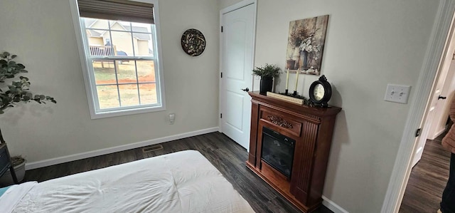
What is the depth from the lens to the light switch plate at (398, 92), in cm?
127.3
